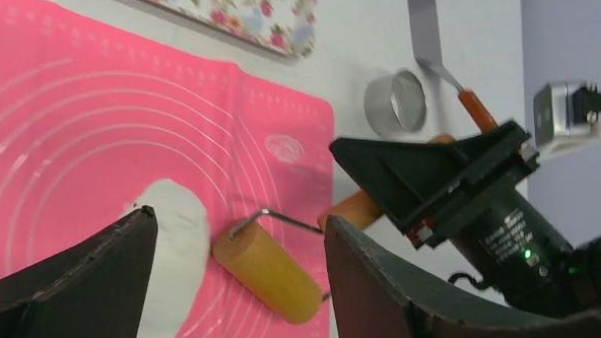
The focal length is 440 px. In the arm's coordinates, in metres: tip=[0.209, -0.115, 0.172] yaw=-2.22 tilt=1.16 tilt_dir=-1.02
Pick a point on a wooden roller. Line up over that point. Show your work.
Wooden roller: pixel (251, 255)
Going straight down, the gripper lands at: (79, 226)
Error right in the picture ≈ 0.112 m
Error up in the picture ≈ -0.019 m
Picture right, in the arm's axes = (cos(yaw), sin(yaw)) = (cos(-2.22), sin(-2.22)) = (-0.605, -0.797)
Picture up, in the arm's axes = (-sin(yaw), cos(yaw)) = (0.797, -0.605)
Move = error right × picture right + error up × picture up = 0.112 × (-0.605, -0.797) + (-0.019) × (0.797, -0.605) = (-0.083, -0.078) m
Target = tip + move = (0.209, -0.115) + (-0.083, -0.078) = (0.126, -0.193) m
Distance to move = √((-0.083)² + (-0.078)²) = 0.114 m
Lined up before moving (within 0.02 m)? 0.114 ≥ 0.02, so no
